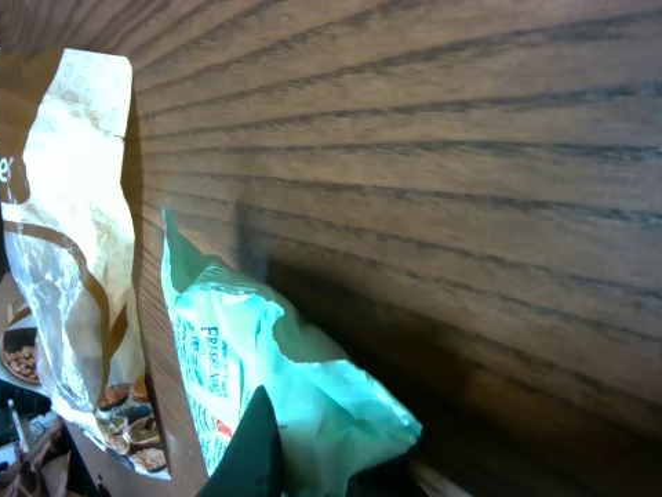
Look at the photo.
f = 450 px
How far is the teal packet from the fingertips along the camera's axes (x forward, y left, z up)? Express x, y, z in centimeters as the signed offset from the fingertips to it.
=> (-0.6, 1.6, 1.5)
